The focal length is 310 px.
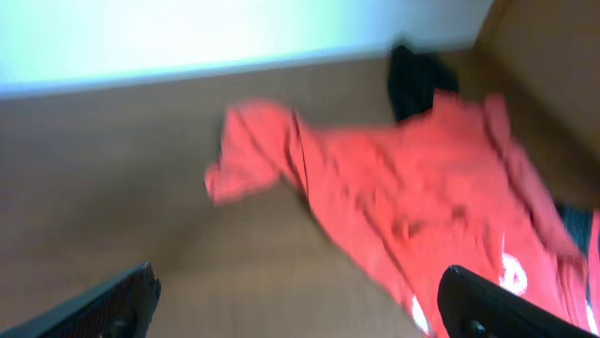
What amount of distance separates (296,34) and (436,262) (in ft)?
1.766

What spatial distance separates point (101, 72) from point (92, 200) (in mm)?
341

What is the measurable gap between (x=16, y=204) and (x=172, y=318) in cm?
34.7

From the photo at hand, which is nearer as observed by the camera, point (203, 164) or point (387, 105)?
point (203, 164)

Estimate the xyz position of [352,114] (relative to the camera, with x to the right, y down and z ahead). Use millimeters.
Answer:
(107, -105, 593)

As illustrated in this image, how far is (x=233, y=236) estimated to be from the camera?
0.438m

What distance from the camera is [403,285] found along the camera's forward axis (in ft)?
1.245

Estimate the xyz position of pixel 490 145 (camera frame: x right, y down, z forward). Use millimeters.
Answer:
(328, -39, 512)

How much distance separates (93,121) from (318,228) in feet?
1.658

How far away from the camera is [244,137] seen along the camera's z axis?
1.595ft

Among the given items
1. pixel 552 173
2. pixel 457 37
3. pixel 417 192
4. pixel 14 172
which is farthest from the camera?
pixel 457 37

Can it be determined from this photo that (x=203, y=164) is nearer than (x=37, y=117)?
Yes

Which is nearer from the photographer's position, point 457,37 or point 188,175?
point 188,175

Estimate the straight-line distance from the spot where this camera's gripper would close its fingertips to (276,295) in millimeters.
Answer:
318

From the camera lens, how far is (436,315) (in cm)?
35.7

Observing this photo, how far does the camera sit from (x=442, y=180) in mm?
456

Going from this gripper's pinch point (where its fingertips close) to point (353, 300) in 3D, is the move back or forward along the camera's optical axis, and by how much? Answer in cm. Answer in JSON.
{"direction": "forward", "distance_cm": 28.2}

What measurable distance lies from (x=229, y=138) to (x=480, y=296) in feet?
1.479

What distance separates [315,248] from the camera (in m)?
0.422

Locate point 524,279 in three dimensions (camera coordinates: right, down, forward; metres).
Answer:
(0.275, 0.135, 0.365)

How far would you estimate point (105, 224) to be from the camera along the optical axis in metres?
0.457

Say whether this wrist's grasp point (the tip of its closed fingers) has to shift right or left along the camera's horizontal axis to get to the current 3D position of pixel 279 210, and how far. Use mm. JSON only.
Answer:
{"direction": "left", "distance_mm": 26}

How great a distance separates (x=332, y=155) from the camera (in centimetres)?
50.1

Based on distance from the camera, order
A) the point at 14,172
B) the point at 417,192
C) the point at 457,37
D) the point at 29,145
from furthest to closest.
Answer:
the point at 457,37
the point at 29,145
the point at 14,172
the point at 417,192

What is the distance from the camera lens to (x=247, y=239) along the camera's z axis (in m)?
0.434

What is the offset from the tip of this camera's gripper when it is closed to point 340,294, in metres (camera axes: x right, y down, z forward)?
(0.055, 0.124, 0.287)

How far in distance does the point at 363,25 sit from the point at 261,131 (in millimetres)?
382
